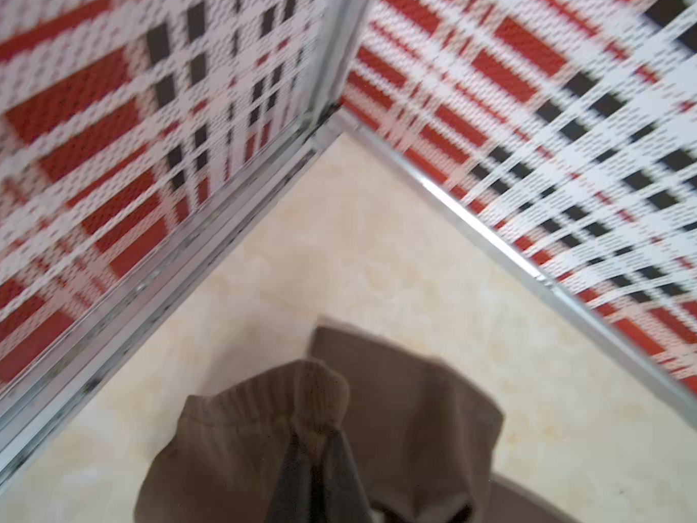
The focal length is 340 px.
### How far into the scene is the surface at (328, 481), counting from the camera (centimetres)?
It's roughly 7.3 cm from the lens.

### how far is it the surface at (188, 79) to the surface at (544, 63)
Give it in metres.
It's about 0.320 m.

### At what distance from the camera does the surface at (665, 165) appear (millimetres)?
357 mm or so.

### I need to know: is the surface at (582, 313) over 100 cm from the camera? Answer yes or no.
no

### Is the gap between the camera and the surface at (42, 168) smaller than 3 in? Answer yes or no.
no

